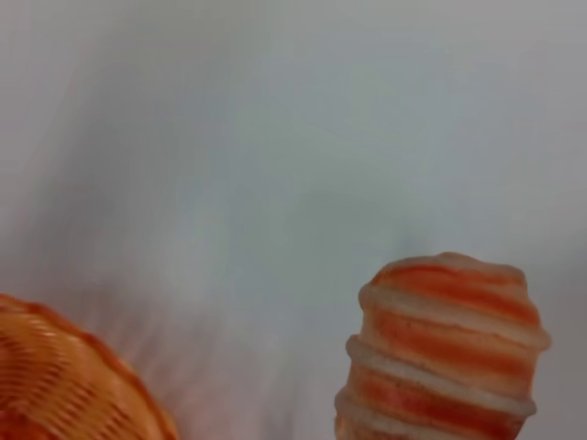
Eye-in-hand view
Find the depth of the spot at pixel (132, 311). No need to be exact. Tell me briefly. Estimated at 293 mm.
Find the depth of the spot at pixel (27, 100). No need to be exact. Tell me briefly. Estimated at 342 mm.
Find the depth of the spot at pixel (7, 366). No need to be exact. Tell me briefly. Estimated at 267 mm.
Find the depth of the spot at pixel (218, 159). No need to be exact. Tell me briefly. Estimated at 306 mm.
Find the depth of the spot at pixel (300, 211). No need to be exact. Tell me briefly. Estimated at 289 mm.
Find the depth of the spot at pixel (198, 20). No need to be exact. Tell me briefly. Estimated at 331 mm.
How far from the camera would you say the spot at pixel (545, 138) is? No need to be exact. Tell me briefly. Somewhere near 274 mm.
